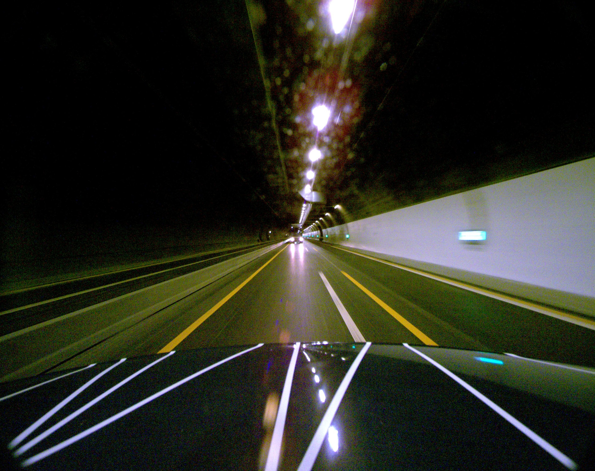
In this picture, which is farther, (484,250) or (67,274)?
(67,274)

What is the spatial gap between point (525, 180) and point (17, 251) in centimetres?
1675

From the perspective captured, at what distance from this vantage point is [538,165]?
208 inches

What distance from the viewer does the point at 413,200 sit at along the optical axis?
11023mm

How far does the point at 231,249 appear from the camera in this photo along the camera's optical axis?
26.7 meters

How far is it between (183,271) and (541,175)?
13300 millimetres

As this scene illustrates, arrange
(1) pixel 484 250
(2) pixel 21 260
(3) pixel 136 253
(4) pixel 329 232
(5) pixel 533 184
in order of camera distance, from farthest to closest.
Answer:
(4) pixel 329 232 > (3) pixel 136 253 > (2) pixel 21 260 > (1) pixel 484 250 > (5) pixel 533 184

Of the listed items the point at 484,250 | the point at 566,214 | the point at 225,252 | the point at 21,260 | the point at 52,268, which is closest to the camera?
the point at 566,214

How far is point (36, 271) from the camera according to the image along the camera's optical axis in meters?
8.09

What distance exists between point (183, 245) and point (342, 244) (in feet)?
64.3

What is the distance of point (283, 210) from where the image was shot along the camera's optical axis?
52548mm

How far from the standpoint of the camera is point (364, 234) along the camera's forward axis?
68.0 ft

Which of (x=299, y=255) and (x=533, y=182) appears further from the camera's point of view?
(x=299, y=255)

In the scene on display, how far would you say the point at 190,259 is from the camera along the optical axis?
54.0 feet

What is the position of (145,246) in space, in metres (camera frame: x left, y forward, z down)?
(10.25, 13.96, 0.55)

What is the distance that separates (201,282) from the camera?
6.25m

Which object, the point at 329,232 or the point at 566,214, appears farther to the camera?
the point at 329,232

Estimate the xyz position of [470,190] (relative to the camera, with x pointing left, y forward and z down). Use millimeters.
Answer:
(-6147, 7474, -1690)

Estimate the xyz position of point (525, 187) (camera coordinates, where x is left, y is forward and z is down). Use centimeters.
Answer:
(-623, 574, -137)

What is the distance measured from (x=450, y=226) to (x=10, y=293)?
15.9m

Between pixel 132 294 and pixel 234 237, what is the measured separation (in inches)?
1083

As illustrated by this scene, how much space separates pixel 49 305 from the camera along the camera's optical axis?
5.48 meters

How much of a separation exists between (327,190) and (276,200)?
16622 millimetres
